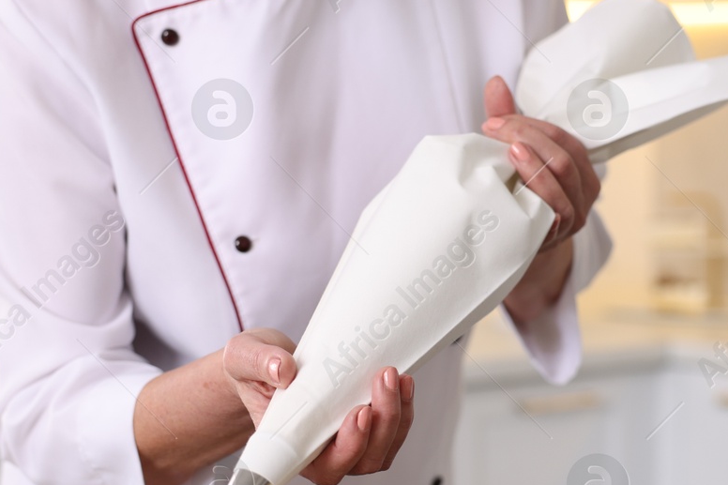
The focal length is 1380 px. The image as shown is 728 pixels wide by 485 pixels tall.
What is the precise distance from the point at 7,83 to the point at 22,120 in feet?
0.11

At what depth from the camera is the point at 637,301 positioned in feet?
10.6

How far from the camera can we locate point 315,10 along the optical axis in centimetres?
124

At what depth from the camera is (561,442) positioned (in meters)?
2.50

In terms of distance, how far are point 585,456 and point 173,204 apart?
1.52m

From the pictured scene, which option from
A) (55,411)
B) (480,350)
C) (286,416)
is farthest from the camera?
(480,350)

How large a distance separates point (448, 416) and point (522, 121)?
0.38m

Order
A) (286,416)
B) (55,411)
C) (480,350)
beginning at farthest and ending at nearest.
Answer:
(480,350), (55,411), (286,416)

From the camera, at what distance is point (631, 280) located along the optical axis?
327 centimetres

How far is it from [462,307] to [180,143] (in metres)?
0.35

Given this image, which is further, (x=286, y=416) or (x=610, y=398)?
(x=610, y=398)

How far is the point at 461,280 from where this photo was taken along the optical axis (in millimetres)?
943

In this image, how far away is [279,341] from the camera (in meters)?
0.98

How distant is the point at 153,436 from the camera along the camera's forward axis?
3.51 feet

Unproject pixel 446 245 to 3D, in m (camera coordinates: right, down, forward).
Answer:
(0.06, 0.00, 0.93)

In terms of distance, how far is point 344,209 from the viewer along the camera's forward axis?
1.21 metres

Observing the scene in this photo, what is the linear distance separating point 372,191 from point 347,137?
0.17 feet

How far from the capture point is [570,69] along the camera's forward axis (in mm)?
1129

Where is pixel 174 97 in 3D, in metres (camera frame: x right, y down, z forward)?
(-0.16, -0.12, 1.18)

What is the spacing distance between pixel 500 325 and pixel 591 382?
383 mm

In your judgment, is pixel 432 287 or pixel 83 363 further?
pixel 83 363

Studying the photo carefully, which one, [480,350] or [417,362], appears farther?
[480,350]

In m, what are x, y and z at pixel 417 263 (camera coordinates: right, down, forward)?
(0.04, 0.01, 0.93)
